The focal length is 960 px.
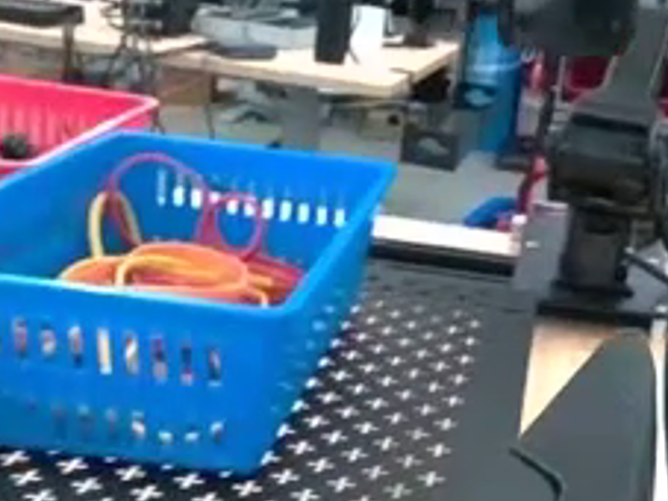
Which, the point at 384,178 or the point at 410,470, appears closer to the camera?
the point at 410,470

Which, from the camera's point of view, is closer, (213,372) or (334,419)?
(213,372)

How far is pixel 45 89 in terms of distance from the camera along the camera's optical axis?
460 mm

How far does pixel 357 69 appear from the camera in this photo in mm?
1996

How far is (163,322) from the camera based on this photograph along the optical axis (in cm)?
25.4

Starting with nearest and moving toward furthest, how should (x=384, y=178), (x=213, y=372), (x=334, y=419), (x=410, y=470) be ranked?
(x=213, y=372) → (x=410, y=470) → (x=334, y=419) → (x=384, y=178)

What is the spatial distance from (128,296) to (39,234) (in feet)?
0.355

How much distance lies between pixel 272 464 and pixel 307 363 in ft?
0.112

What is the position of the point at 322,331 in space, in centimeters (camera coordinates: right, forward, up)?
(-0.2, 31.3, -2.5)

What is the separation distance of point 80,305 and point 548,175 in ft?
1.631

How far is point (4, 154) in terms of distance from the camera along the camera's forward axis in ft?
1.515

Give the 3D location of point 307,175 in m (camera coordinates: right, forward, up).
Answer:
(-0.009, 0.386, 0.030)

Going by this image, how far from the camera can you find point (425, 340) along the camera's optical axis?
36.7 cm

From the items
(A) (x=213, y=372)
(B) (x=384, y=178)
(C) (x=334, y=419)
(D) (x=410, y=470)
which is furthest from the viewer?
(B) (x=384, y=178)

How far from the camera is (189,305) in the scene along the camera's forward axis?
0.248 meters

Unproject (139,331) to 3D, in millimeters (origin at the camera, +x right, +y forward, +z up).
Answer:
(-46, 258, -20)

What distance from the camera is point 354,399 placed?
324mm

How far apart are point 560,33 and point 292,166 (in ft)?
0.498

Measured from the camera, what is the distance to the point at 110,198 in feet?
1.275

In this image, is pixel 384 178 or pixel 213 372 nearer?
pixel 213 372

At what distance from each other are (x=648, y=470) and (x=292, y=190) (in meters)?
0.320

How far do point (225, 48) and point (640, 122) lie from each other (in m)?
1.473

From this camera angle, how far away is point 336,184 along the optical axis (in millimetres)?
383
